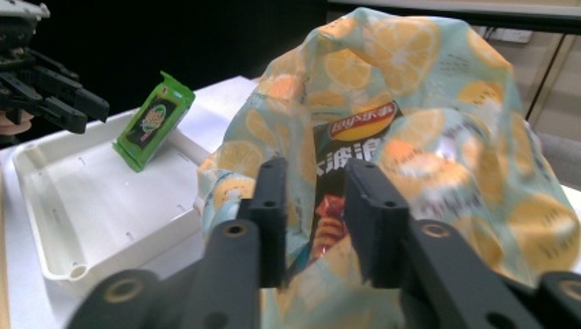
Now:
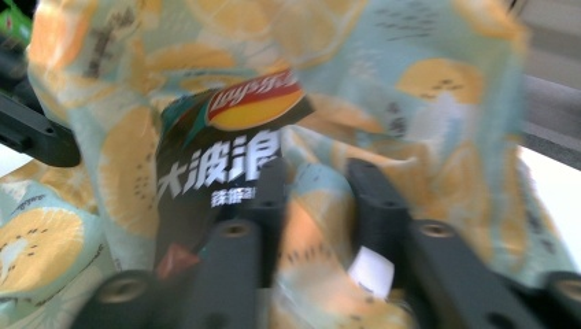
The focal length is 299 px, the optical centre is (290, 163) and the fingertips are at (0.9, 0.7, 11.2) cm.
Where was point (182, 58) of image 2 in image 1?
[319, 101]
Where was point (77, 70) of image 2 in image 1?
[298, 100]
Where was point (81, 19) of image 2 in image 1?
[301, 78]
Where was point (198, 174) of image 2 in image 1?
[334, 163]
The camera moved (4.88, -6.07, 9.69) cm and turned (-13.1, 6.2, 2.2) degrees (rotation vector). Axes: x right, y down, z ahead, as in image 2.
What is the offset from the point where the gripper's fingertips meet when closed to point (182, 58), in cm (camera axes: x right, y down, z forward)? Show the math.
In image 1: (319, 101)
Lens distortion: small
Corrected for the turn = (319, 101) rotated by (13.1, -6.2, -2.2) degrees = (283, 25)
Disparity in x = 283 - 182 = 101 px
Pixels from centre = 283 - 290 = -7 px
Depth = (focal length · move right - pixels from centre · move ahead) / disparity = (299 · 4.88 - (-7) · 9.69) / 101 = (1459.12 - (-67.83)) / 101 = 1526.95 / 101 = 15.1 cm
Right of the camera = (x - centre x) · depth / focal length = (182 - 290) · 15.1 / 299 = -5.5 cm
Down from the camera = (y - centre y) · depth / focal length = (58 - 163) · 15.1 / 299 = -5.3 cm
From the fingertips = (right, down, depth) - fingertips = (-5.5, -5.3, 15.1) - (0.9, 0.7, 11.2) = (-6.4, -6.0, 3.9) cm
Would the fingertips close on that exact spot? no
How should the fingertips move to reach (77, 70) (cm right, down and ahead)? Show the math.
In image 1: (298, 100)
Lens distortion: small
Corrected for the turn = (298, 100) rotated by (13.1, -6.2, -2.2) degrees = (261, 24)
Disparity in x = 261 - 77 = 184 px
Pixels from centre = 261 - 290 = -29 px
Depth = (focal length · move right - pixels from centre · move ahead) / disparity = (299 · 4.88 - (-29) · 9.69) / 184 = (1459.12 - (-281.01)) / 184 = 1740.13 / 184 = 9.5 cm
Right of the camera = (x - centre x) · depth / focal length = (77 - 290) · 9.5 / 299 = -6.8 cm
Down from the camera = (y - centre y) · depth / focal length = (70 - 163) · 9.5 / 299 = -3.0 cm
From the fingertips = (right, down, depth) - fingertips = (-6.8, -3.0, 9.5) - (0.9, 0.7, 11.2) = (-7.7, -3.7, -1.7) cm
Would the fingertips close on that exact spot? no
